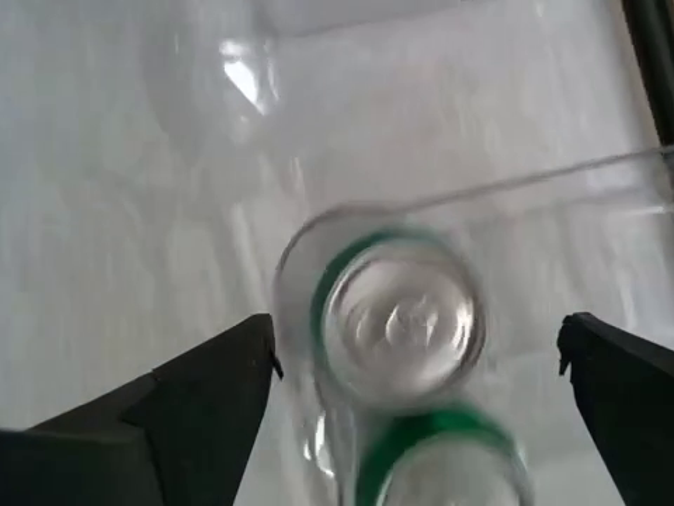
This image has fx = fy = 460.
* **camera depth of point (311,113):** 0.29 meters.
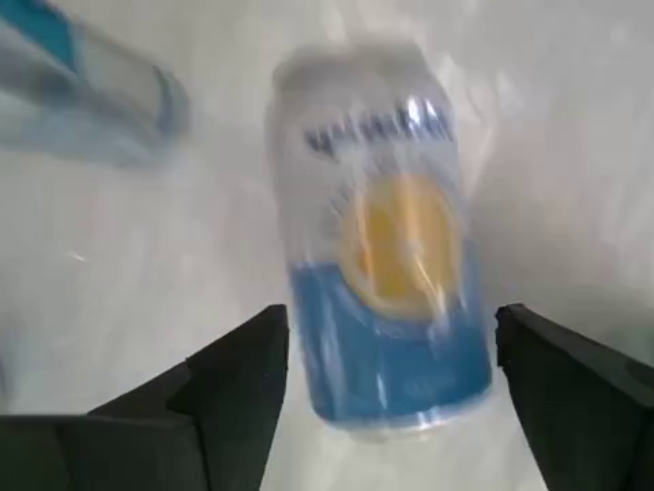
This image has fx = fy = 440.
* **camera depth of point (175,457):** 0.05 meters.
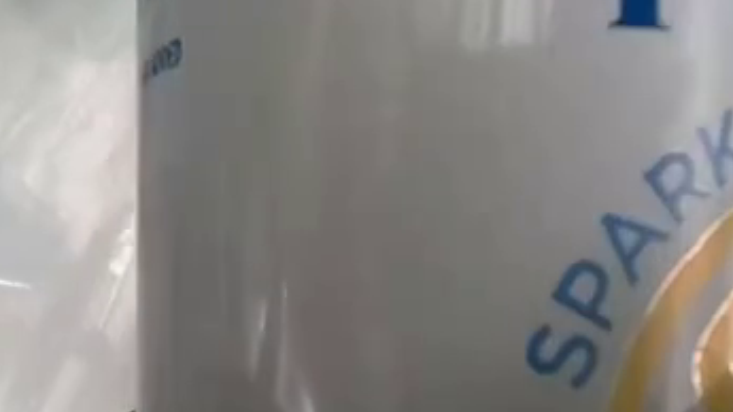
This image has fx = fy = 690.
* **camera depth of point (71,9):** 0.26 meters.
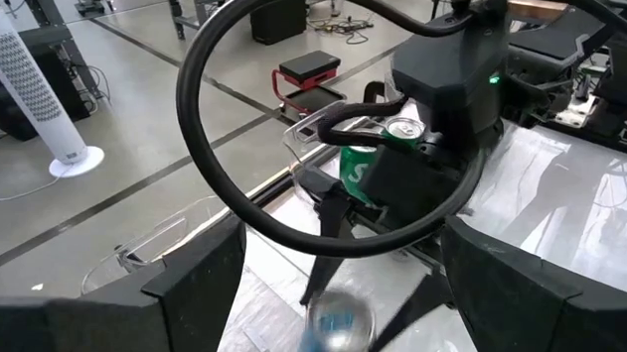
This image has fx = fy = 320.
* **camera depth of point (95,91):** 2.59 meters.
